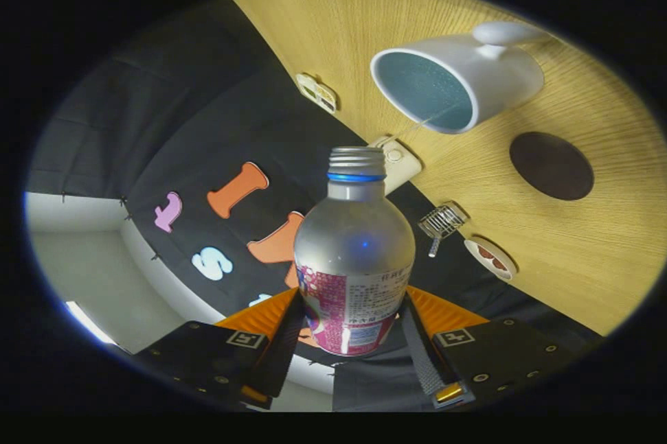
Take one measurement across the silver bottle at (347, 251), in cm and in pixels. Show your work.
Physical size ≈ 5.9 cm
Edge pixels: (294, 251), (414, 251)
Size in the image = 414 - 294 = 120 px
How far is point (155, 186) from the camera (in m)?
0.77
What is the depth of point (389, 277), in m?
0.10
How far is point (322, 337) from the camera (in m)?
0.12
